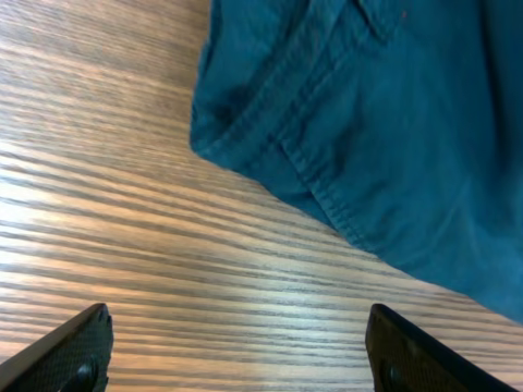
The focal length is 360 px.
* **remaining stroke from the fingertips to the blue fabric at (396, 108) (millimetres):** 75
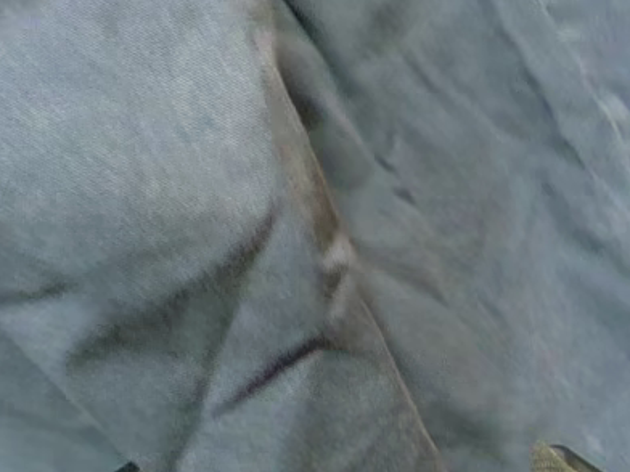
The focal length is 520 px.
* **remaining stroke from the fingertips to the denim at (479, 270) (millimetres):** 43
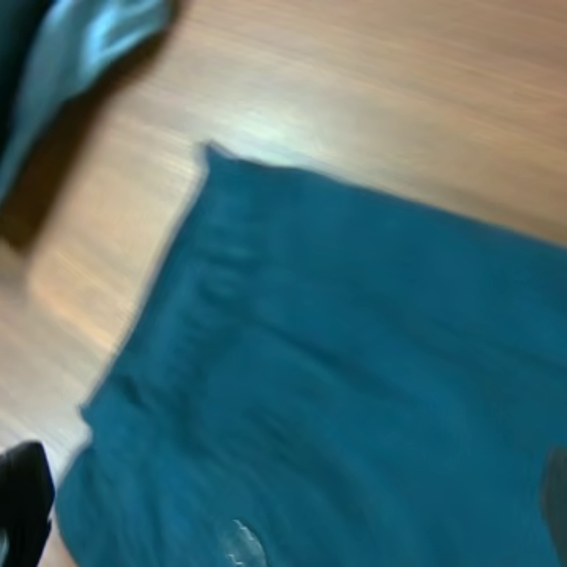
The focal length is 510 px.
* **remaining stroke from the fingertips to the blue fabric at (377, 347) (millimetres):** 129
